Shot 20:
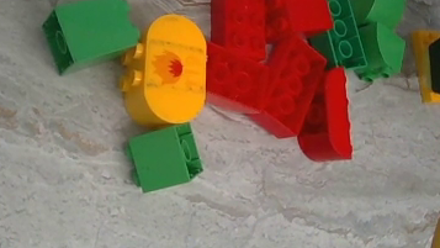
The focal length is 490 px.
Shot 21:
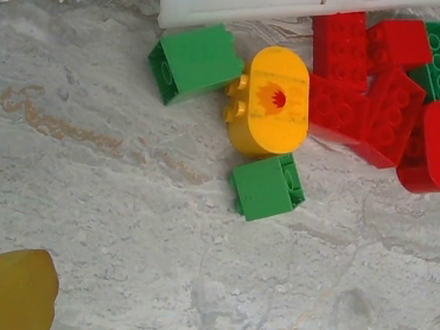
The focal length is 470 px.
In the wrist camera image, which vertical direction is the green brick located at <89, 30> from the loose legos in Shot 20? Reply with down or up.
up

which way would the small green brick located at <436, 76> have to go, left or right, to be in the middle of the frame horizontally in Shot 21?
left

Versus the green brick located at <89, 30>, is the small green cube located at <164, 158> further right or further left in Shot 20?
right

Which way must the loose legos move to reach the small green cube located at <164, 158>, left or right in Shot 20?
left

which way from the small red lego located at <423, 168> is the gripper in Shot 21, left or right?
left

